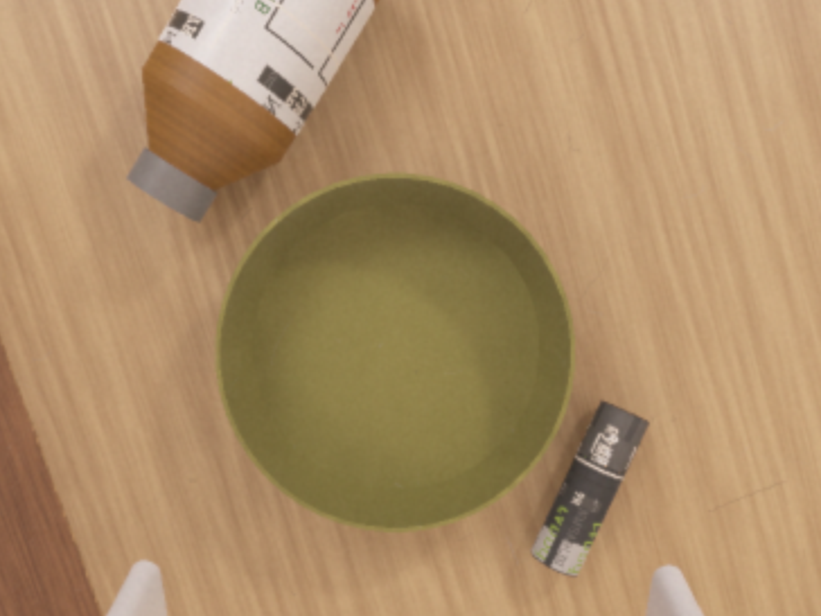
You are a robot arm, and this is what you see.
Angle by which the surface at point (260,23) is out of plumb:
76°
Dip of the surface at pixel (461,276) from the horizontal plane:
0°
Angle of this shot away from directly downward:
2°
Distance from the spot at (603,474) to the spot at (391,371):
4 inches
